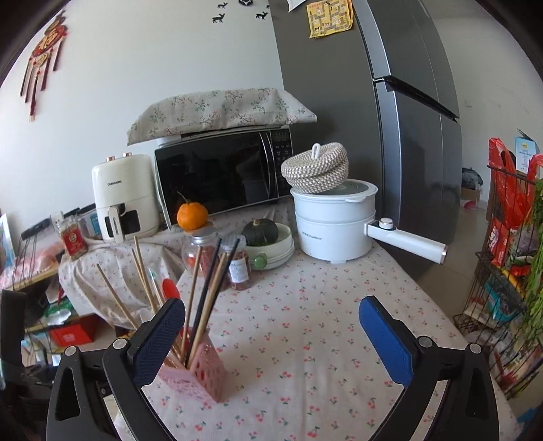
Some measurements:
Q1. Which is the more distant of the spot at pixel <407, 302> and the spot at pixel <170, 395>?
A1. spot at pixel <407, 302>

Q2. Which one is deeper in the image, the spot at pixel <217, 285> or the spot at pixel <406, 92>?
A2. spot at pixel <406, 92>

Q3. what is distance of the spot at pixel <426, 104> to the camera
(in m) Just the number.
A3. 0.491

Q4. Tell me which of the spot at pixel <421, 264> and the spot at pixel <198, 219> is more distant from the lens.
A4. spot at pixel <421, 264>

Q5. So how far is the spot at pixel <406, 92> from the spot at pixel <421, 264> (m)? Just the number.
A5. 0.705

